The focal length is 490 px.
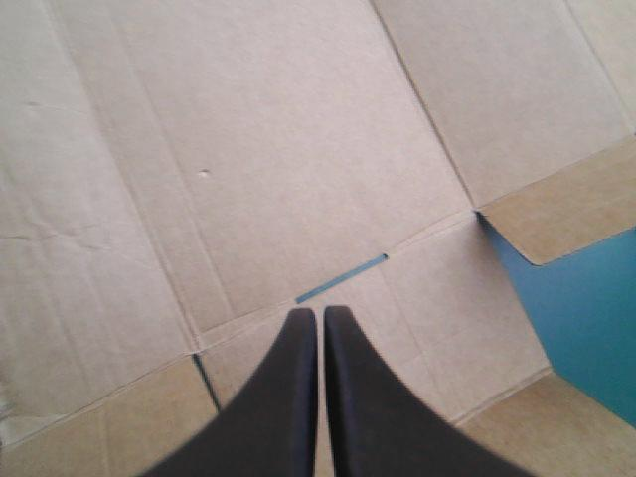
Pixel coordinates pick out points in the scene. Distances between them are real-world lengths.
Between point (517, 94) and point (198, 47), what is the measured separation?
7.56 inches

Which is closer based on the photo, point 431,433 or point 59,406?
point 431,433

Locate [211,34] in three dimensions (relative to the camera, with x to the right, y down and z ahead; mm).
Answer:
(-60, -106, 290)

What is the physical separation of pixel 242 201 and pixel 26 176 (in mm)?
116

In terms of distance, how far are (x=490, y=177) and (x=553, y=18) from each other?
109mm

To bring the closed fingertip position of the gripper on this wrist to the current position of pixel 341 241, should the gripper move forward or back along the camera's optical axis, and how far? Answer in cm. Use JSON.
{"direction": "forward", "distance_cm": 15.9}

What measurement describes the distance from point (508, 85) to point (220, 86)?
172 mm

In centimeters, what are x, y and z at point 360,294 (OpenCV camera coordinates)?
(2.6, 4.5, 27.6)

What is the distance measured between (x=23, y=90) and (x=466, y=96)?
0.25m

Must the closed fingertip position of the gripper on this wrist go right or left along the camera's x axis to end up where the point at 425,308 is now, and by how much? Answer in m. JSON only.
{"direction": "right", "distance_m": 0.062}

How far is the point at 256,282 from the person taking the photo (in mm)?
271

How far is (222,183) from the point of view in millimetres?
278

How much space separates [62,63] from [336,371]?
26.6 cm

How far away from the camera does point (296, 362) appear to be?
3.53 inches

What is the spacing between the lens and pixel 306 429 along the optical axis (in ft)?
0.24

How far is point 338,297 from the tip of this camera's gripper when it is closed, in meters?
0.16

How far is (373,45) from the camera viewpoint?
0.30 metres

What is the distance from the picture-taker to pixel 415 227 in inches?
11.20

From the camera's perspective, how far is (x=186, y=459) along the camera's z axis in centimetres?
6.2

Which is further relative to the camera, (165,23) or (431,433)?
(165,23)

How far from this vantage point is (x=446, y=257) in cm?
28.4

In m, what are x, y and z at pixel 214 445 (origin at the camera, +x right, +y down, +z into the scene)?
(-0.013, 0.031, 0.065)

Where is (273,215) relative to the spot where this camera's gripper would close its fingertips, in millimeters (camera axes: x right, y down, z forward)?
(-24, -31, 158)

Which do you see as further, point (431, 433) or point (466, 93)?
point (466, 93)

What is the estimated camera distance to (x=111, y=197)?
27.1cm
